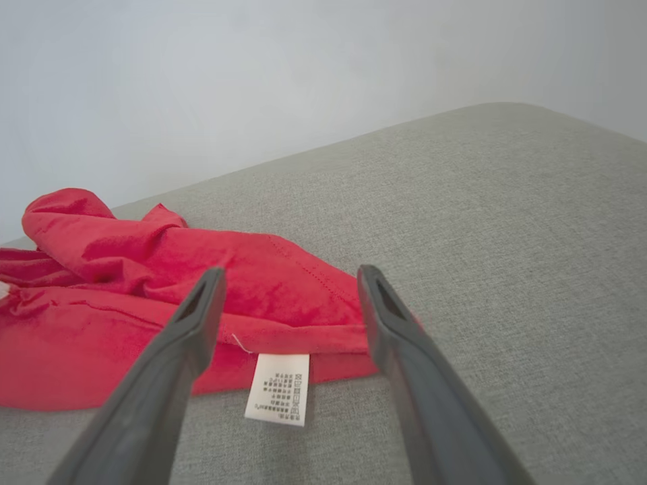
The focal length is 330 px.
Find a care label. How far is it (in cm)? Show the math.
Location: (278, 390)
Endpoints: (274, 421), (281, 355)
Apparent size = sqrt((281 - 274)^2 + (421 - 355)^2) = 66 px
Physical size: about 3.2 cm
Depth = focal length * physical size / apparent size = 330 * 3.2 / 66 = 16.0 cm
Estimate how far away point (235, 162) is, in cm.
61.1
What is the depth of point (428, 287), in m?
0.196
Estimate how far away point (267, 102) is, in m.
0.559
